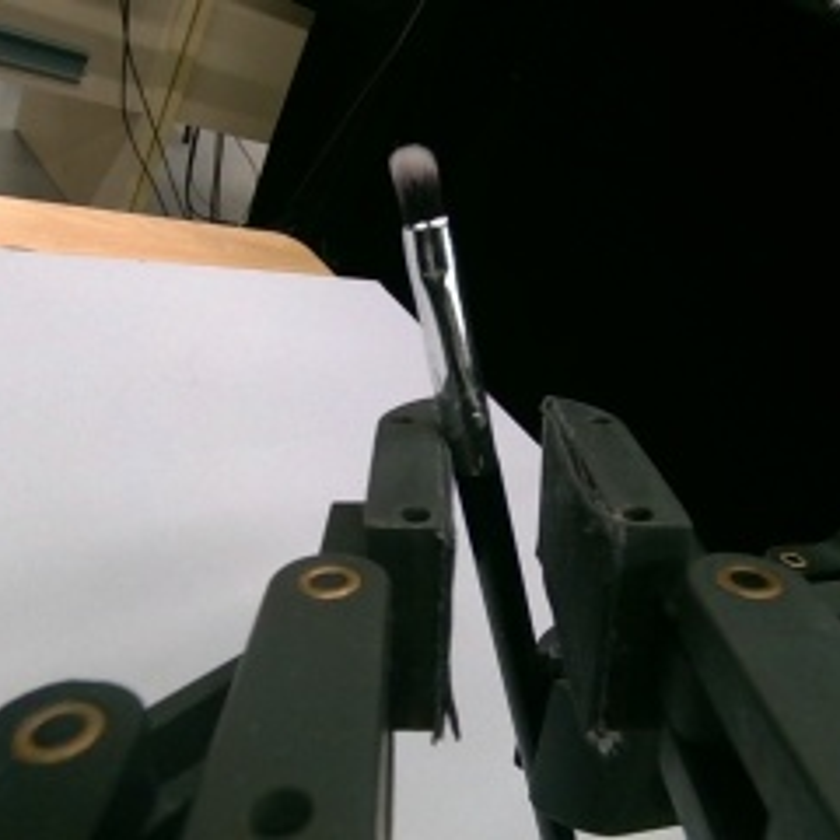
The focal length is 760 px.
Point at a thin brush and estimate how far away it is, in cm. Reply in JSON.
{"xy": [414, 166], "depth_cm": 9.0}
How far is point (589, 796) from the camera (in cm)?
10.5
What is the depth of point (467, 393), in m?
0.09
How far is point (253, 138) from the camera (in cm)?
169.8
